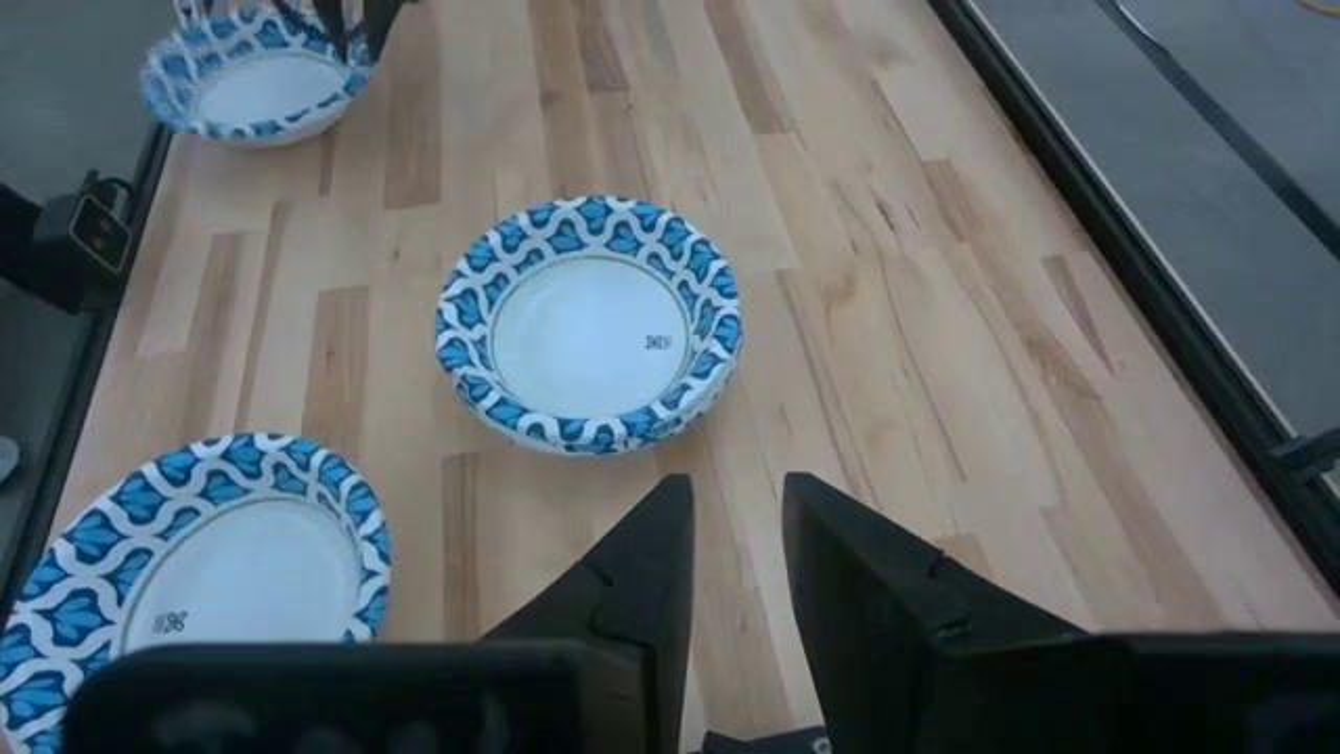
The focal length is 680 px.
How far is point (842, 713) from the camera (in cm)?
8.5
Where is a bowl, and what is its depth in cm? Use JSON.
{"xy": [589, 302], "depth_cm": 46.6}
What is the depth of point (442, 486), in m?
0.411
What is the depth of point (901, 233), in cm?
51.8
